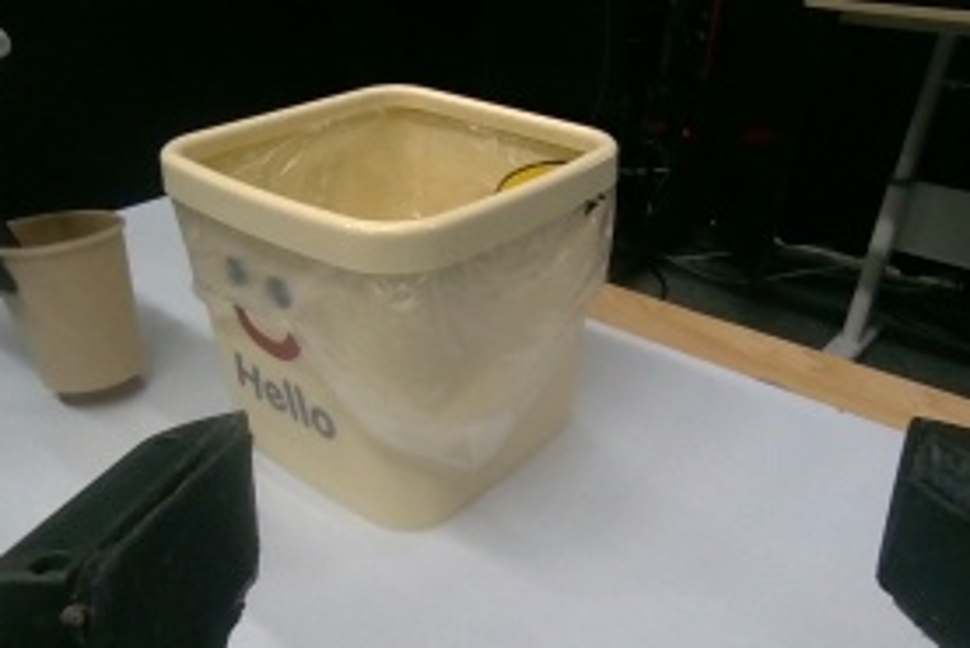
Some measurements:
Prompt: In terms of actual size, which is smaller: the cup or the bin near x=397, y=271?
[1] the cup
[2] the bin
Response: 1

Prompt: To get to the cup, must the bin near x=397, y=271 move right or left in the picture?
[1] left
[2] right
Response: 1

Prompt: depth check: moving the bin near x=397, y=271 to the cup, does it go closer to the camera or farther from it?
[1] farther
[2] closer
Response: 1

